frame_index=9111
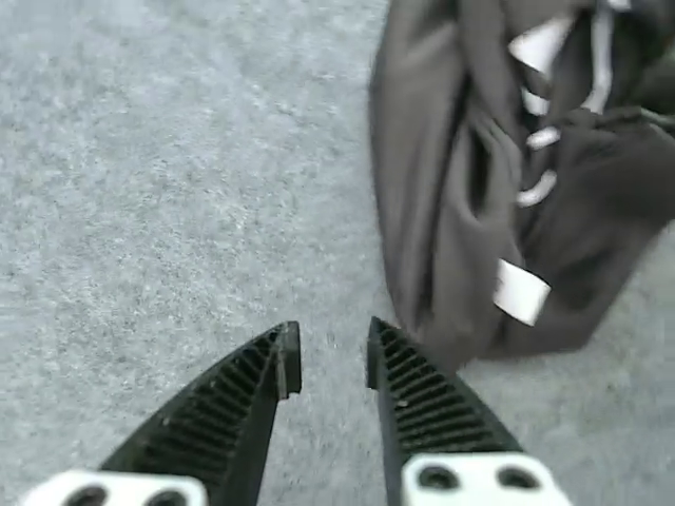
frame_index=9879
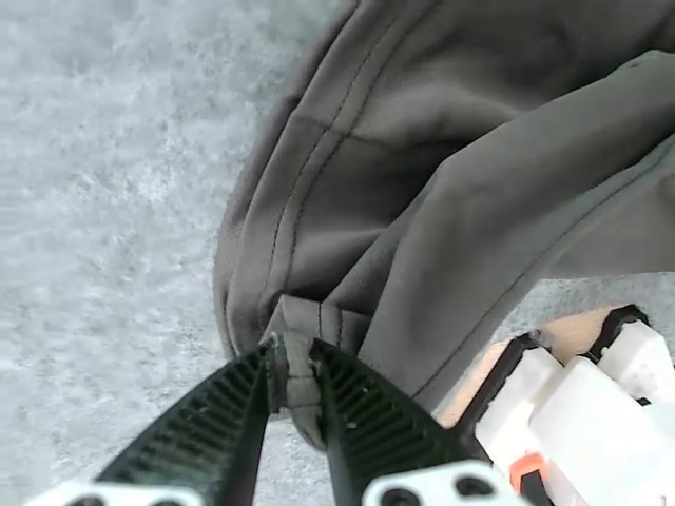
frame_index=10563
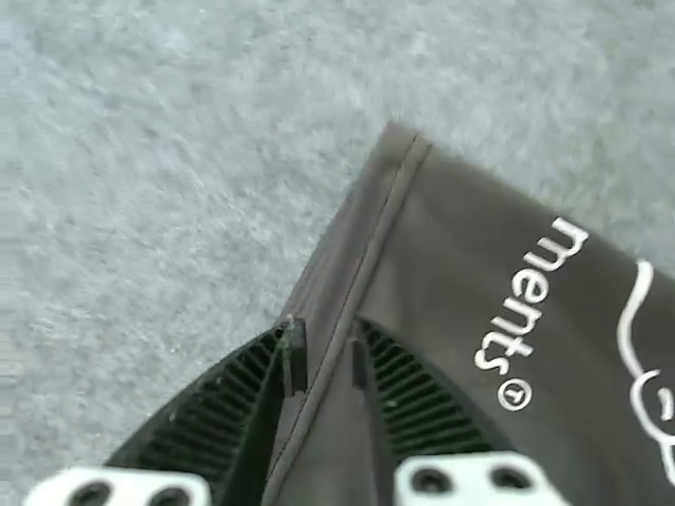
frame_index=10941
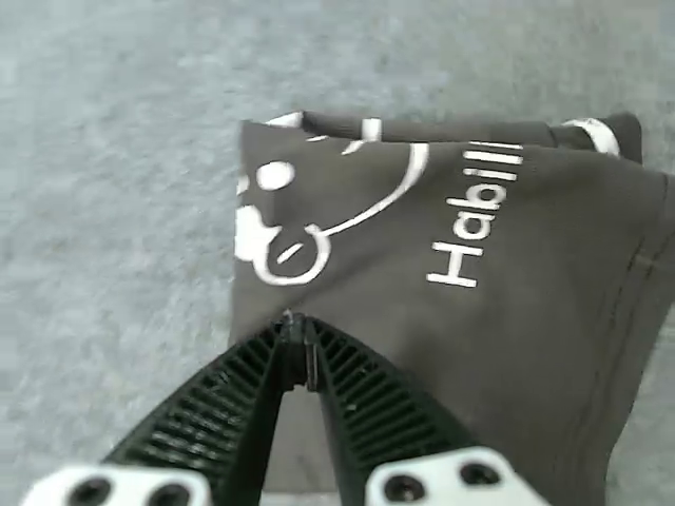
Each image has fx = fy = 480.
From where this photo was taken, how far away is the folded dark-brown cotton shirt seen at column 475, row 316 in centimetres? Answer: around 19.4 cm
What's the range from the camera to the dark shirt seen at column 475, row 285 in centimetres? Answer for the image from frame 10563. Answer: around 17.6 cm
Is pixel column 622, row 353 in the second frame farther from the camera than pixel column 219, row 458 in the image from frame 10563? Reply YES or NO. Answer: YES
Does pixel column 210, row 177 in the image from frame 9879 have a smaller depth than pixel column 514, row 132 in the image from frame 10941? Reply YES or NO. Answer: YES
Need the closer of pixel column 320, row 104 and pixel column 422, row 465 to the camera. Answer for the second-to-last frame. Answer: pixel column 422, row 465
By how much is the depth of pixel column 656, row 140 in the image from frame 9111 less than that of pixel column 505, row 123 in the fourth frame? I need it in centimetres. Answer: 2.7 cm
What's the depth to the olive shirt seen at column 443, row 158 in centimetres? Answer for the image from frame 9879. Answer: around 15.3 cm
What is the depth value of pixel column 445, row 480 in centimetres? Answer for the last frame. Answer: around 7.2 cm
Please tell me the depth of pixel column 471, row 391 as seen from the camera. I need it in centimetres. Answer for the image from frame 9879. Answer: around 23.3 cm
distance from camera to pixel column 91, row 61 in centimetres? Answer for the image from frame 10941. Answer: around 19.9 cm
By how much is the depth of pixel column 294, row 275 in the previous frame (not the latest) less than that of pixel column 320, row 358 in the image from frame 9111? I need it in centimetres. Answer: 3.0 cm
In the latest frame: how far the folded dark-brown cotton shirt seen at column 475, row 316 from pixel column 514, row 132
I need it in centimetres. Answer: around 7.7 cm
